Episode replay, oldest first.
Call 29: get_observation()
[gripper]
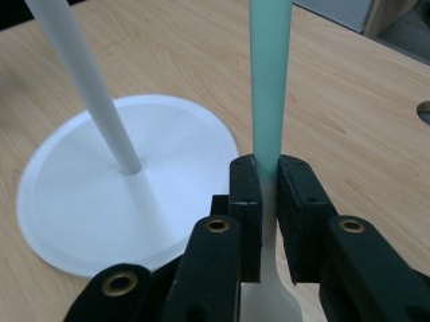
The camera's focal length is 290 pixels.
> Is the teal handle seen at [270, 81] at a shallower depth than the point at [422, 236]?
Yes.
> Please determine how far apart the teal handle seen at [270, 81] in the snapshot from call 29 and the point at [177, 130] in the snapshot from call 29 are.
approx 0.246 m
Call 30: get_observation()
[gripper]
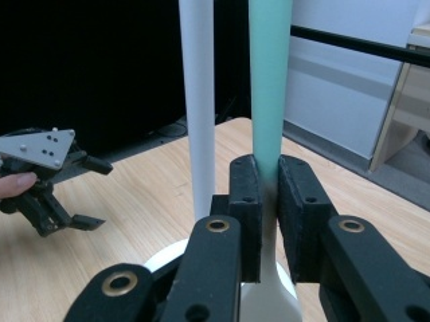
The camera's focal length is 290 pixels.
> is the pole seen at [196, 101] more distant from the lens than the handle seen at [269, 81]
Yes.
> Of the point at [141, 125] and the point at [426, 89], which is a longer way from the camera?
The point at [141, 125] lies farther out.
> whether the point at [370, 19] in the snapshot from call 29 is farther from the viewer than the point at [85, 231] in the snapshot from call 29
Yes.
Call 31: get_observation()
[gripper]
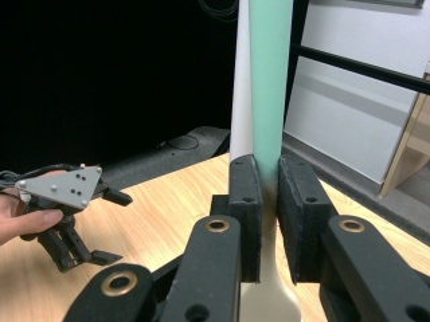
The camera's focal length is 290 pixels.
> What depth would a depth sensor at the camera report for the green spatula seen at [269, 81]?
0.083 m from the camera.
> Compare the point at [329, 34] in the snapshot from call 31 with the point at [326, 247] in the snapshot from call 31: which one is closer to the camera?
Going with the point at [326, 247] in the snapshot from call 31.
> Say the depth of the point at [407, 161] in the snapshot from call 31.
Depth: 1.497 m.
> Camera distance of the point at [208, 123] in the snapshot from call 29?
It's 0.321 m away.
